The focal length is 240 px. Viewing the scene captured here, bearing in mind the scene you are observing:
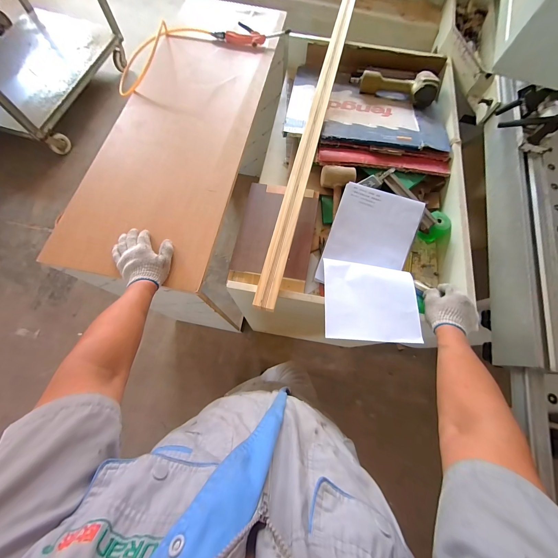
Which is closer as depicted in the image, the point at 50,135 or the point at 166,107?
the point at 166,107

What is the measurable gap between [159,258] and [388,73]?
1.01 m

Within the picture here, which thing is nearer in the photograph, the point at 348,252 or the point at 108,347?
the point at 108,347

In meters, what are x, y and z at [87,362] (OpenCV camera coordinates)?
(-0.255, 0.112, 0.316)

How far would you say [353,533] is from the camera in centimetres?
19.5

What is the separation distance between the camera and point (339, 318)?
541 mm

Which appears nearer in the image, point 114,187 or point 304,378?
point 114,187

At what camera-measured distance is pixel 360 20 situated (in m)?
0.89

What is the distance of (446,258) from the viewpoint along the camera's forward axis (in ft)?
2.18

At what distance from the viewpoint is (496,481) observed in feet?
0.77

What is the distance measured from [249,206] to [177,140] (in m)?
0.29

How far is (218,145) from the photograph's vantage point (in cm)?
70.0

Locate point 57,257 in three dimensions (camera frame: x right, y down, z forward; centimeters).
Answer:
(-54.4, -5.2, 58.2)

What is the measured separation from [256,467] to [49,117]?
2.29 metres

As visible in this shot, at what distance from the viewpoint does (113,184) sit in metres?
0.64

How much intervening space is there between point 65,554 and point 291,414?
276 mm

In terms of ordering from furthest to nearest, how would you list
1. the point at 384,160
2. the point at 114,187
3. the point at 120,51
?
the point at 120,51, the point at 384,160, the point at 114,187

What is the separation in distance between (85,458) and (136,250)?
0.40 m

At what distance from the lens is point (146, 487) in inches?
8.84

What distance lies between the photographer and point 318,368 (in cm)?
132.5

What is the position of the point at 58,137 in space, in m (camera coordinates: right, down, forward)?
(-1.480, -0.953, 1.588)

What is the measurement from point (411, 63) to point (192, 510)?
1242mm

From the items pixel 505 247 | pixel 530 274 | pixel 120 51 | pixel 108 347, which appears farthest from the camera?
pixel 120 51
